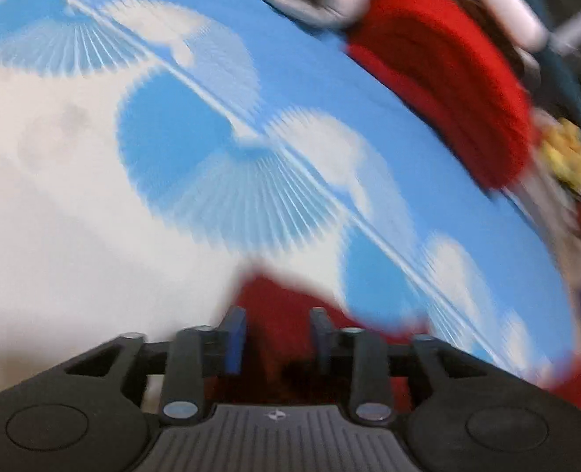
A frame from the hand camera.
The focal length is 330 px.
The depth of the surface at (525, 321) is 673 mm.
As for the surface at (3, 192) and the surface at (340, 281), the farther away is the surface at (340, 281).
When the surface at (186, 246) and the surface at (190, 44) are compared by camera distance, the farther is the surface at (190, 44).
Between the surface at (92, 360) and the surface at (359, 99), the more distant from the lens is the surface at (359, 99).
